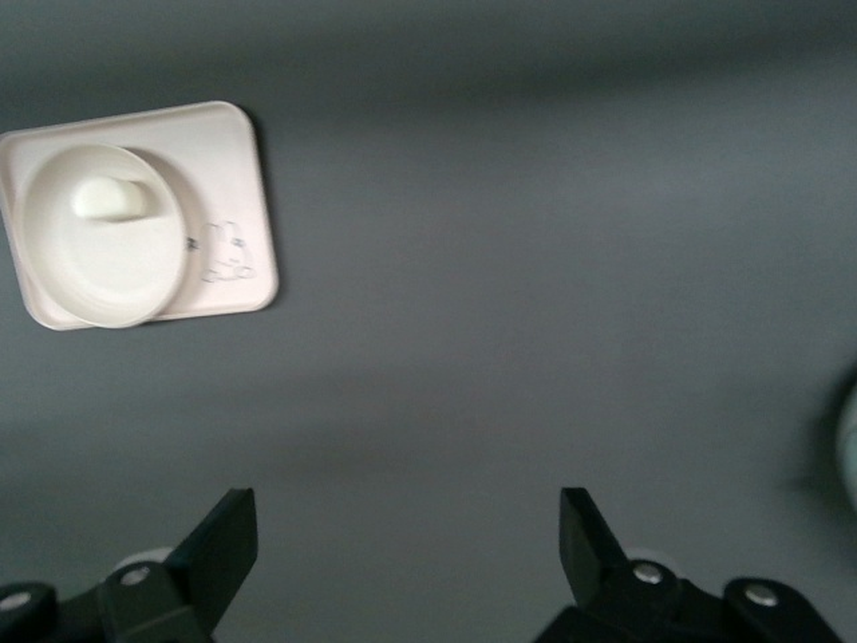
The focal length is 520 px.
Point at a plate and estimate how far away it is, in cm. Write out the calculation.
Location: (111, 271)
Endpoints: (37, 168), (170, 301)
Span in pixels = sqrt((170 - 37)^2 + (301 - 168)^2) = 188 px
True span ≈ 20.4 cm
Depth = focal length * true span / span in pixels = 520 * 20.4 / 188 = 56.4 cm
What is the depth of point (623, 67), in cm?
49.2
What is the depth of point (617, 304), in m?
0.531
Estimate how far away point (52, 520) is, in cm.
64.9
